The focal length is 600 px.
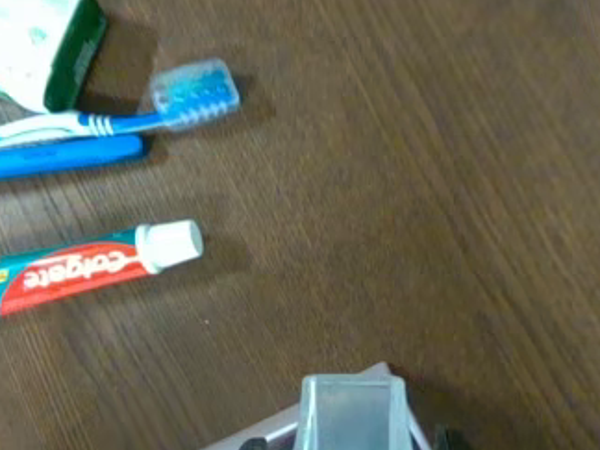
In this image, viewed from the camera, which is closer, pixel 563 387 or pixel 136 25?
pixel 563 387

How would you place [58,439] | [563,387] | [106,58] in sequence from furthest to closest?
1. [106,58]
2. [58,439]
3. [563,387]

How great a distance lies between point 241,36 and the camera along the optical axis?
0.29m

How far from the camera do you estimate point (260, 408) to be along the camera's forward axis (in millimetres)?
259

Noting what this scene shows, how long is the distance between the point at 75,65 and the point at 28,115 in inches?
1.46

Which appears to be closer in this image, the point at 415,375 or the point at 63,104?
the point at 415,375

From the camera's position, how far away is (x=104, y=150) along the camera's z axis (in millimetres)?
276

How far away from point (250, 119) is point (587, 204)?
15.7 centimetres

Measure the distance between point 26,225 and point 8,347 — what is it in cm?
5.7

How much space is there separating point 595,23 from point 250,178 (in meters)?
0.17

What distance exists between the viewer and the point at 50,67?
269mm

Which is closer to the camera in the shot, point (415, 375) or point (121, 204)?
point (415, 375)

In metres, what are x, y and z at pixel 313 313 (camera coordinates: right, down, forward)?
(0.007, 0.039, 0.264)

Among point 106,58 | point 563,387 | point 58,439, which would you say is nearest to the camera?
point 563,387

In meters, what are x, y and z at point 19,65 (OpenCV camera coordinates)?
(-0.121, -0.068, 0.268)

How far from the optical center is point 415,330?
0.845 feet

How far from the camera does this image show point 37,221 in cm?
28.6

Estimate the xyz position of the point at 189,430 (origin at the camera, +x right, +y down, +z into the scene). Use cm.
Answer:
(-4.8, 9.0, 26.0)

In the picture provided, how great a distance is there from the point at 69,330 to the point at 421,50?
0.21m

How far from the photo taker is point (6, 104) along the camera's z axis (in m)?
0.30

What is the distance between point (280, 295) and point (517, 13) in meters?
0.17

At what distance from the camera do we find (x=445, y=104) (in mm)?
275

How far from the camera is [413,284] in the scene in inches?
10.29
